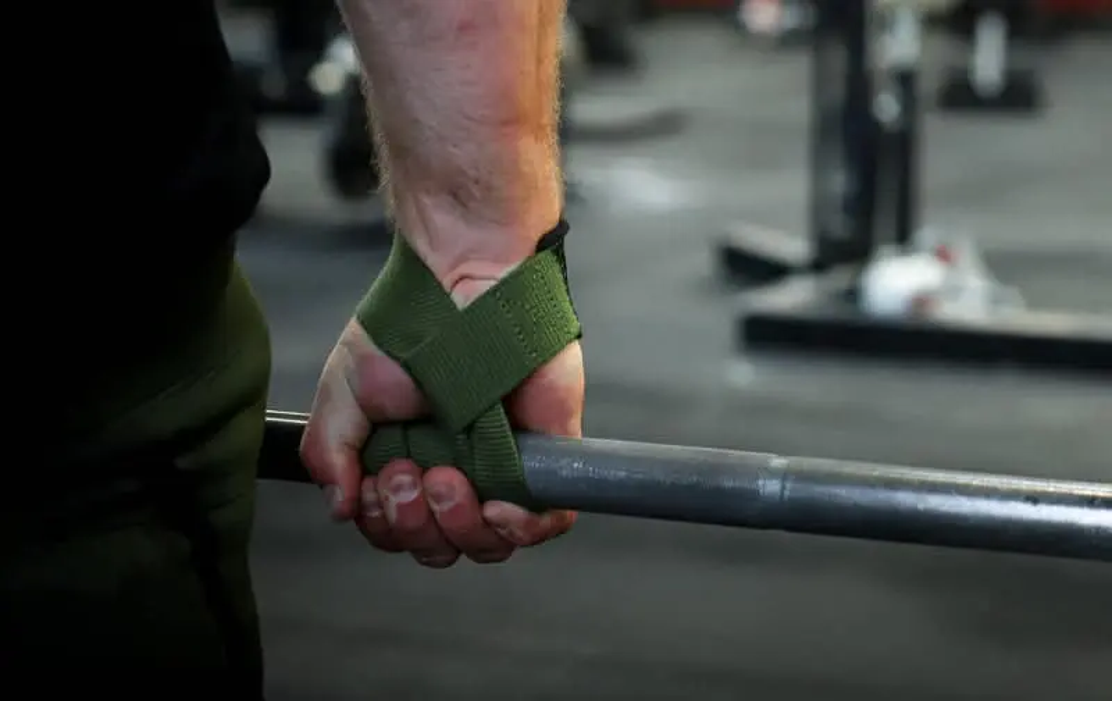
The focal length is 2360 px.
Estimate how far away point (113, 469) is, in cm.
93.0
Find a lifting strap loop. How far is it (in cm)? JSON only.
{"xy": [467, 362], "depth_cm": 97.3}
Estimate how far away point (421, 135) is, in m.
0.97
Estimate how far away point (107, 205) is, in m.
0.91
